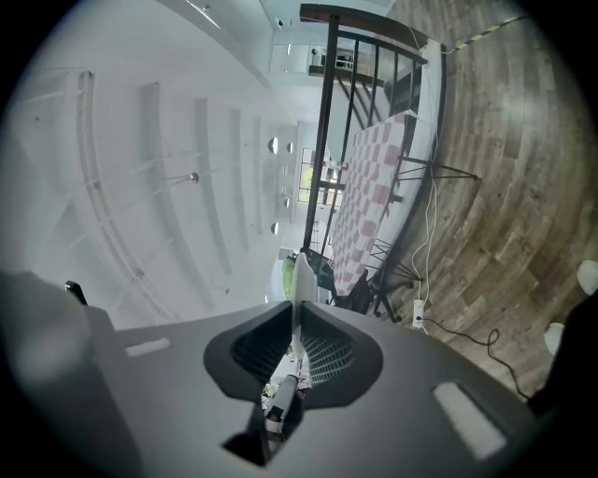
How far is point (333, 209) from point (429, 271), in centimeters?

About 106.6 centimeters.

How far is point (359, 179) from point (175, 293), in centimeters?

About 404.5 centimeters.

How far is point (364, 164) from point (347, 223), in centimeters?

About 43.4 centimeters.

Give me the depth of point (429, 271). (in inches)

About 36.5 inches.

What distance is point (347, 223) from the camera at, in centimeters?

About 102.3 centimeters.

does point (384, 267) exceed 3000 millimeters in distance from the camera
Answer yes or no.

No.

